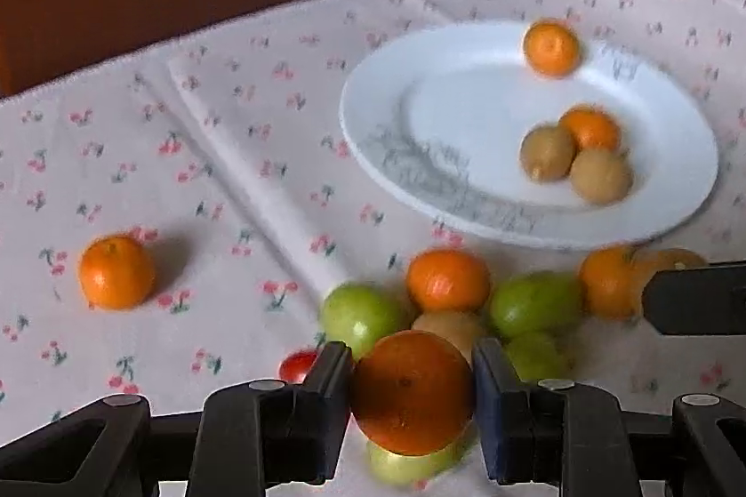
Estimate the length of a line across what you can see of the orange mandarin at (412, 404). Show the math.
Physical size ≈ 2.7 cm
Opposite edges: (412, 330), (412, 456)
Apparent size = 456 − 330 = 126 px
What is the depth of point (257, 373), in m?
0.24
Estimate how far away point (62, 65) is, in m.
0.37
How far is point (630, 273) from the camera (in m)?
0.25
